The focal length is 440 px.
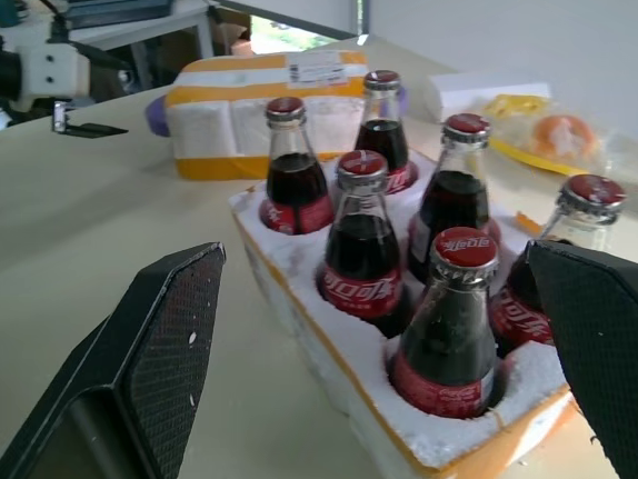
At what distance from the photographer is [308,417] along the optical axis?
0.311 meters

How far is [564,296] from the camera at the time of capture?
8.9 cm

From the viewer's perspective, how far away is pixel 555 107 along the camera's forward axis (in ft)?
1.841

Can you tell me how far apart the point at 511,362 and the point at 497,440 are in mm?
42

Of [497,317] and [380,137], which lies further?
[380,137]

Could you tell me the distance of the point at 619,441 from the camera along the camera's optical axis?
7.2cm

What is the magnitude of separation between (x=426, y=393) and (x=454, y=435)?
2.1cm

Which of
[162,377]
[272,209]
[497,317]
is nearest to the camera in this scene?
[162,377]

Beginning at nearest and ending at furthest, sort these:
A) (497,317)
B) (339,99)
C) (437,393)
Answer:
(437,393), (497,317), (339,99)

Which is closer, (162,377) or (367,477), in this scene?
(162,377)

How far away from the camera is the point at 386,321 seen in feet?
0.862

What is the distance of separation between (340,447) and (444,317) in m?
0.157

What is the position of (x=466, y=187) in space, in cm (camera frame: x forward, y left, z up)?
(26.6, -8.9, 3.2)

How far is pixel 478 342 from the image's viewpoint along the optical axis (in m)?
0.189

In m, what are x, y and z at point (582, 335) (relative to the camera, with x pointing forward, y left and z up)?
(0.082, -0.049, -0.018)

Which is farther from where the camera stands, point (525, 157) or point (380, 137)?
point (525, 157)

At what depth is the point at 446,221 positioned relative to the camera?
27.4cm

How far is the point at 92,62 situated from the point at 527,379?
1.653 ft

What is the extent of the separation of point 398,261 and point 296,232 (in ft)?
0.291

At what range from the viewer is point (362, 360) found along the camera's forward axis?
23.0 cm

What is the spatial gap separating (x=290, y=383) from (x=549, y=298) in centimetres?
26.5

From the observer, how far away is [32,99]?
1.387 feet

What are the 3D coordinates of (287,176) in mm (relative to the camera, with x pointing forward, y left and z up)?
(304, 22, 44)
